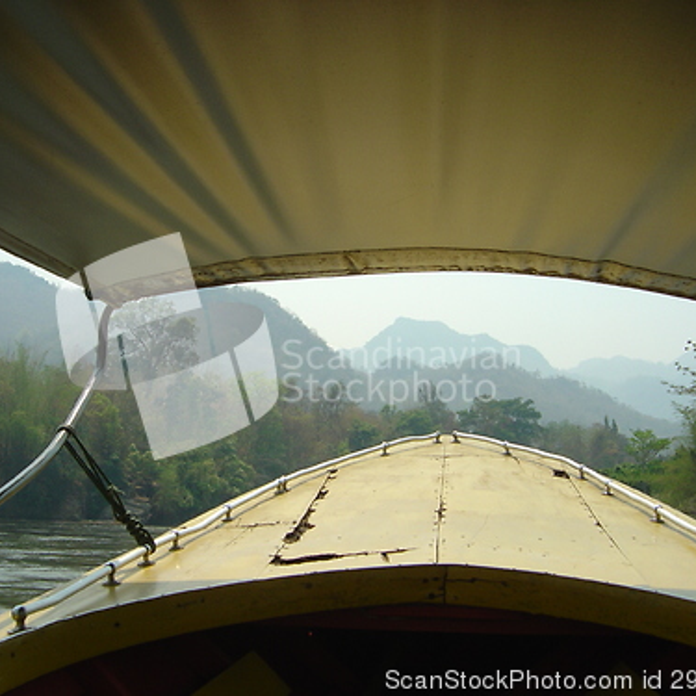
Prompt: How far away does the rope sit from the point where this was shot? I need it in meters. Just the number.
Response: 2.01

